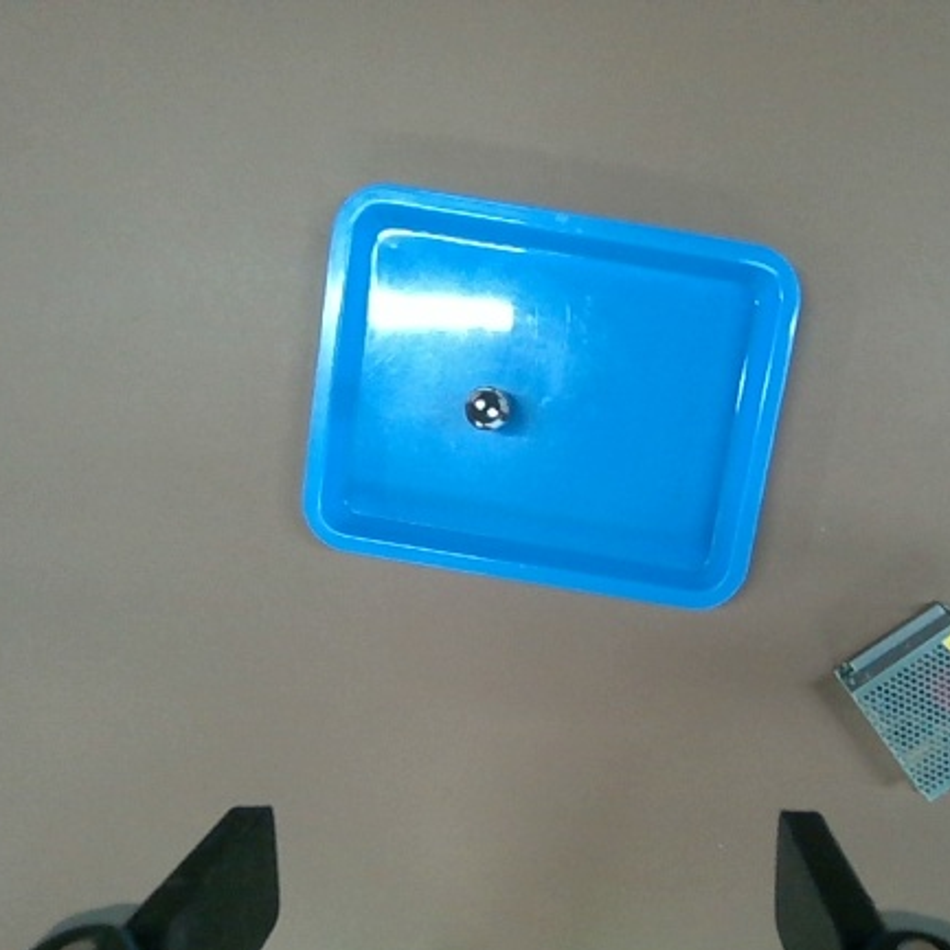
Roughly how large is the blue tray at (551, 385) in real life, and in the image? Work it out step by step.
True span ≈ 33.2 cm
Edge pixels: (319, 359), (774, 434)
Apparent span = √((774 - 319)² + (434 - 359)²) = 461 px
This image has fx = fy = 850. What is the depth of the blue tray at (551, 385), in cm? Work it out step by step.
Distance from the camera = focal length × true span / apparent span = 850 × 33.2 / 461 = 61.2 cm
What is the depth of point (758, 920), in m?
0.706
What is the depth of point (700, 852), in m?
0.697
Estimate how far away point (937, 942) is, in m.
0.106
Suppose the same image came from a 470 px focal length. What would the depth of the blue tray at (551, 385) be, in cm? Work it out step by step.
Distance from the camera = focal length × true span / apparent span = 470 × 33.2 / 461 = 33.8 cm
